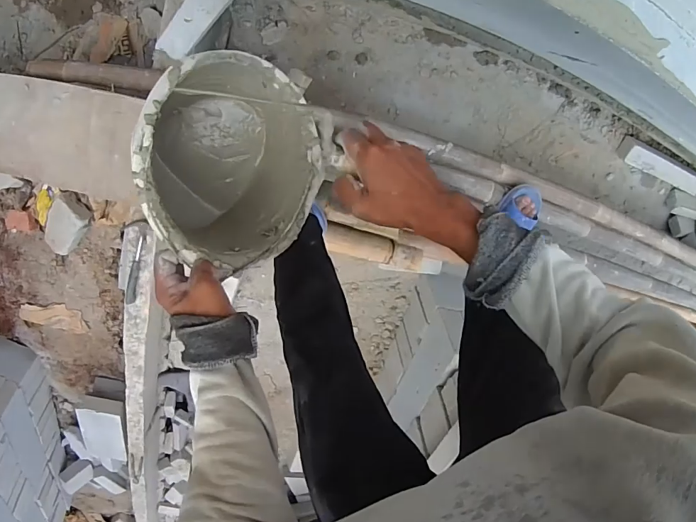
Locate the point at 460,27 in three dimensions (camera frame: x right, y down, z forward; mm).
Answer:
(247, -524, 851)

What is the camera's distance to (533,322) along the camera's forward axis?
1.203 feet

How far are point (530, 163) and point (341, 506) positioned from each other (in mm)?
1203

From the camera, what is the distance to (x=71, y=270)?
55.04 inches

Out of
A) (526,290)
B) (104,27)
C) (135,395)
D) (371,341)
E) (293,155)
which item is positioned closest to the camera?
(526,290)

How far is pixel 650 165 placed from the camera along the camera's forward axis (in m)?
1.197

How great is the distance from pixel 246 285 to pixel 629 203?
144.4cm

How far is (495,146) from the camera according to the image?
1276 millimetres

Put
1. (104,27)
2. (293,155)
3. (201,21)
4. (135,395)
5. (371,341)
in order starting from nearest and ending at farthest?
1. (293,155)
2. (201,21)
3. (104,27)
4. (135,395)
5. (371,341)

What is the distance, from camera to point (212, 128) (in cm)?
57.4

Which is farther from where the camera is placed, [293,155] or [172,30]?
[172,30]

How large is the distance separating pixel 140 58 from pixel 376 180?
1.044 m

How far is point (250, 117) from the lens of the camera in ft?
1.900

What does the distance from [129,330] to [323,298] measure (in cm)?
89.1

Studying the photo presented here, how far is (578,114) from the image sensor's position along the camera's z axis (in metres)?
1.159

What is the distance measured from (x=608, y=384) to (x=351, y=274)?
123.8cm

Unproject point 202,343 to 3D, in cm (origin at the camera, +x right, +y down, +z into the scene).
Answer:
(-14.4, 8.0, 40.8)

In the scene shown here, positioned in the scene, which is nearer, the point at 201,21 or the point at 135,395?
the point at 201,21

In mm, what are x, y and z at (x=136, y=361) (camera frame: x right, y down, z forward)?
(-707, 326, 1303)

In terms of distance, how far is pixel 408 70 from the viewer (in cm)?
111.0

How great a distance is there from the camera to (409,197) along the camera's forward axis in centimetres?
39.8

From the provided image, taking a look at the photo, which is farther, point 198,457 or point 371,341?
point 371,341

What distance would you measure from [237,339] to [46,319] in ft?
5.105
